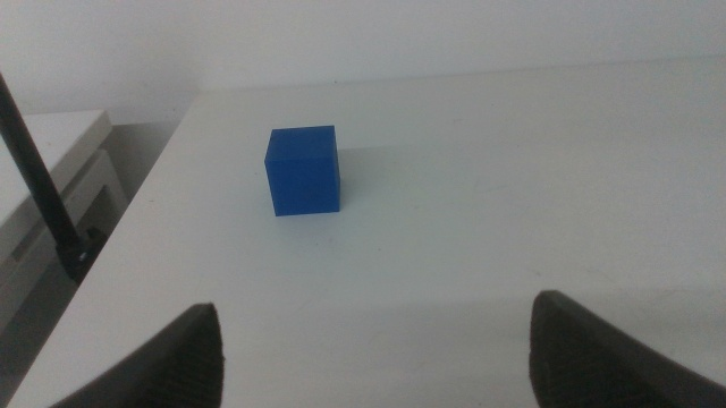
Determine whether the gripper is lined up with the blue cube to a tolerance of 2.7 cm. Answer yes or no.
No
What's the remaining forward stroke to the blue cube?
Around 25.6 cm
